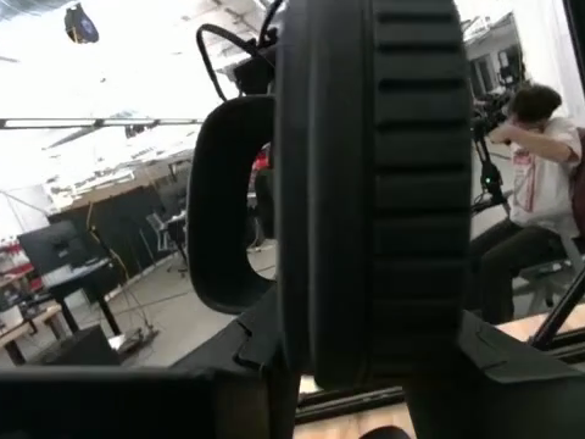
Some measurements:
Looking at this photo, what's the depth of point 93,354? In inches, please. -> 135.6 inches, roughly.
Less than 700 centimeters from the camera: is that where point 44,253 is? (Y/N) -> Y
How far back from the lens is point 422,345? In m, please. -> That's 0.061 meters.
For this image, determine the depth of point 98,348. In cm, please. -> 352.2 centimeters, roughly.
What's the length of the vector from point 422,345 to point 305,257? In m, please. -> I get 0.023 meters.
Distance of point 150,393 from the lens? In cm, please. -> Around 3.5 centimeters.
